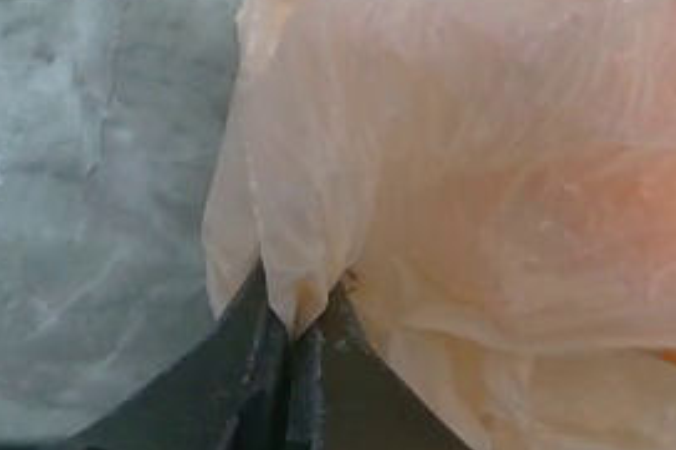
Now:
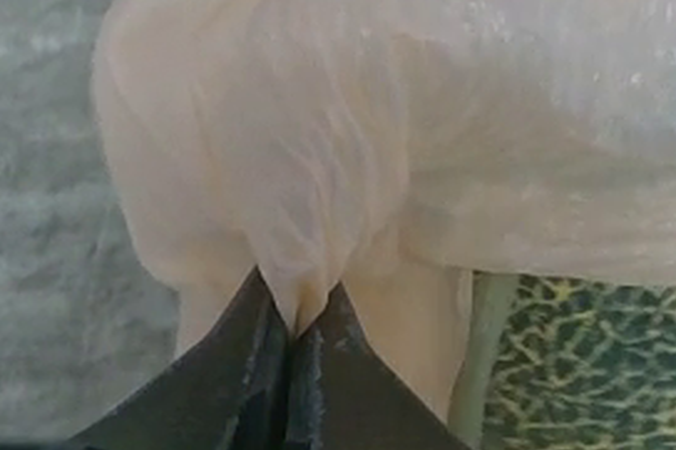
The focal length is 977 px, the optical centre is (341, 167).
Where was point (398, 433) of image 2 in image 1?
on the gripper
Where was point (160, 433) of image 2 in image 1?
on the gripper
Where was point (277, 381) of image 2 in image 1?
on the gripper
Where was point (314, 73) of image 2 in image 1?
moved
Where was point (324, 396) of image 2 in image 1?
on the gripper
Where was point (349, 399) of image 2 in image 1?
on the gripper
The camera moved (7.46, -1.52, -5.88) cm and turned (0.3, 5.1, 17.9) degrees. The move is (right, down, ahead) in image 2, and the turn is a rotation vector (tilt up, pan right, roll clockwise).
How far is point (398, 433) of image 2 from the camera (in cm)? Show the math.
Match in image 1: it moves with the camera, so can't triangulate
Depth by eye ≈ 8.3 cm
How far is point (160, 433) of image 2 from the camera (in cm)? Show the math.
Match in image 1: it moves with the camera, so can't triangulate
Depth by eye ≈ 8.3 cm
